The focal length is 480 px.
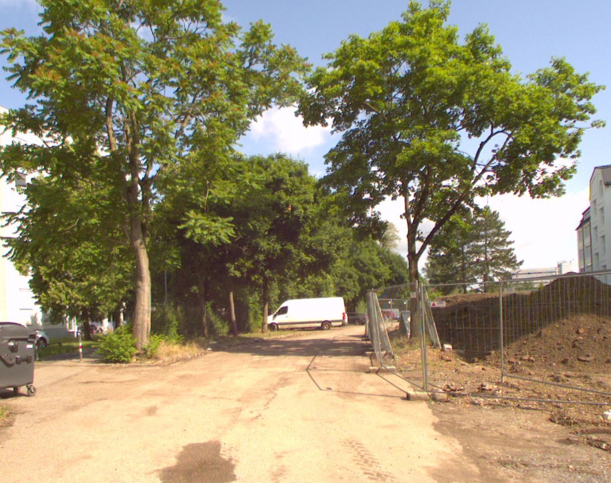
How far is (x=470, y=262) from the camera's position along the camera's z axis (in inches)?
2879

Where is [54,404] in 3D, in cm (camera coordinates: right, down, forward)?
(-458, 290, 806)

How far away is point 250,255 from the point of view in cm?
2559

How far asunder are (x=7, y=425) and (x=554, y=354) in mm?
11355

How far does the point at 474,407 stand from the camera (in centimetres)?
718

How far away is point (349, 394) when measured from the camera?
8.50 m

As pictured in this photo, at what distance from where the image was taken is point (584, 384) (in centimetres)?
910

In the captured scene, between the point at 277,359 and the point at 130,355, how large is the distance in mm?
4675

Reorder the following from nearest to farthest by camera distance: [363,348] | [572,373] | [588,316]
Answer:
[572,373], [588,316], [363,348]

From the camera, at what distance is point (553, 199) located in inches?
555

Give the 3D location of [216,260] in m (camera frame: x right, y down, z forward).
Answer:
(-5.02, 1.09, 26.30)

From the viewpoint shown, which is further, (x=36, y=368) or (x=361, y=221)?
(x=361, y=221)

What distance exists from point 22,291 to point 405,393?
4269 cm

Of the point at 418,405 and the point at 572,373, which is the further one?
the point at 572,373

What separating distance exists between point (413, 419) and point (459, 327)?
13453 millimetres

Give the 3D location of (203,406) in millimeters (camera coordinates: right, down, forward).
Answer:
(-1735, 2742, 7649)

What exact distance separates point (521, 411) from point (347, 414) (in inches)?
97.4

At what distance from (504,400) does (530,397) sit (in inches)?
20.1

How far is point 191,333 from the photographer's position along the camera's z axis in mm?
20762

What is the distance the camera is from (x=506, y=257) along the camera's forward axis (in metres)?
71.7

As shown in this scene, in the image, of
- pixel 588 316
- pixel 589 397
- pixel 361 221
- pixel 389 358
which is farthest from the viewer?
pixel 361 221

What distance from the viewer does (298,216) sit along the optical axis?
25.8 meters

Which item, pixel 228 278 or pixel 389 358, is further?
pixel 228 278
